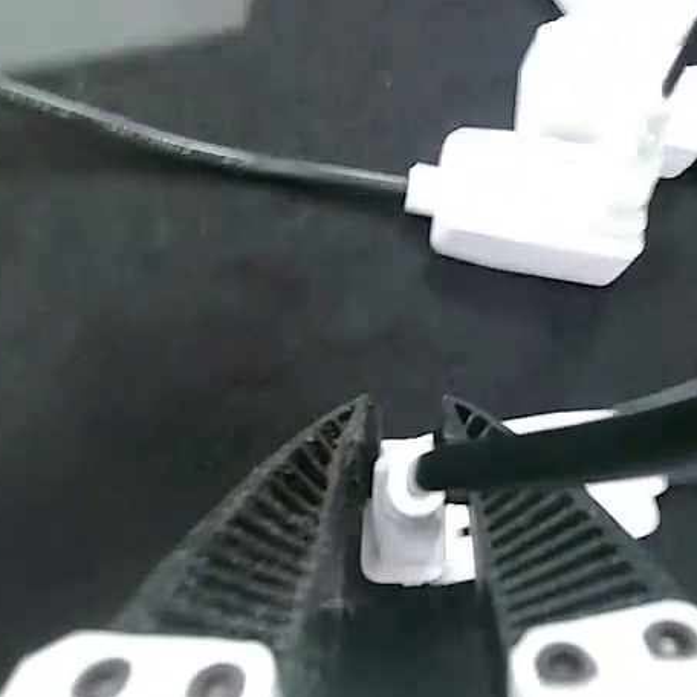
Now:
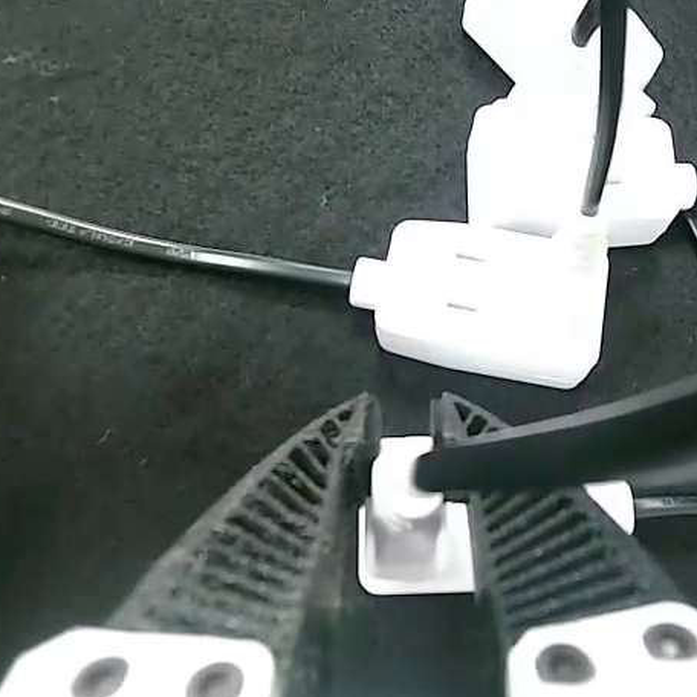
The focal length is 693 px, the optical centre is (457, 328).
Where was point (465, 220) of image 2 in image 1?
[513, 128]
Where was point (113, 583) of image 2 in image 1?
[148, 396]
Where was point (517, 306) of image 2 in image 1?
[561, 197]
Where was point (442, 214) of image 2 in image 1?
[488, 122]
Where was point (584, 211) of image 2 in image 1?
[654, 94]
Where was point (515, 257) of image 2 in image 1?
[563, 156]
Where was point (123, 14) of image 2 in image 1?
out of view
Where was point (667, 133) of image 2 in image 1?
out of view
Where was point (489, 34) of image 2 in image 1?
out of view
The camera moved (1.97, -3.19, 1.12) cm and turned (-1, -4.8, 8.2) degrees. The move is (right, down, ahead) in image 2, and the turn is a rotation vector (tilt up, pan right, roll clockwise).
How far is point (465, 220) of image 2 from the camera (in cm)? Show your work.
In image 1: (513, 128)
Lens distortion: small
Corrected for the turn = (513, 128) rotated by (1, 4.8, -8.2) degrees = (542, 103)
Disparity in y = 103 - 220 = -117 px
Pixels from centre = 103 - 328 = -225 px
Depth = (focal length * move down - pixels from centre * move ahead) / disparity = (693 * (-3.19) - (-225) * 1.12) / (-117) = (-2210.67 - (-252)) / (-117) = -1958.67 / (-117) = 16.7 cm
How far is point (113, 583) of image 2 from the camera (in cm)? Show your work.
In image 1: (148, 396)
Lens distortion: small
Corrected for the turn = (148, 396) rotated by (1, 4.8, -8.2) degrees = (227, 420)
Disparity in y = 420 - 583 = -163 px
Pixels from centre = 420 - 328 = 92 px
Depth = (focal length * move down - pixels from centre * move ahead) / disparity = (693 * (-3.19) - 92 * 1.12) / (-163) = (-2210.67 - 103.04) / (-163) = -2313.71 / (-163) = 14.2 cm
